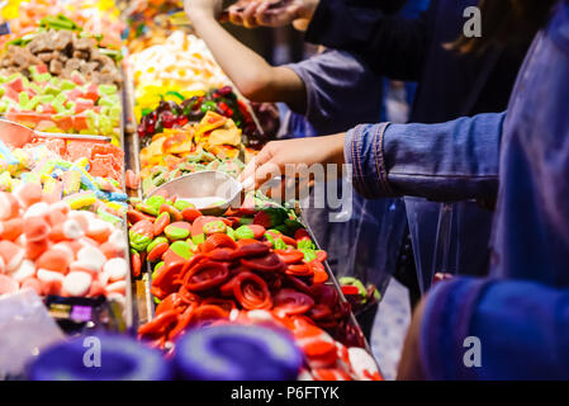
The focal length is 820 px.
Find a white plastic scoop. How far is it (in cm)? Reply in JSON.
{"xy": [205, 190], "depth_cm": 113.1}
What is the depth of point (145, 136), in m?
1.390
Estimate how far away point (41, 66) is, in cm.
154.3
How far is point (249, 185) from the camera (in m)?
1.080
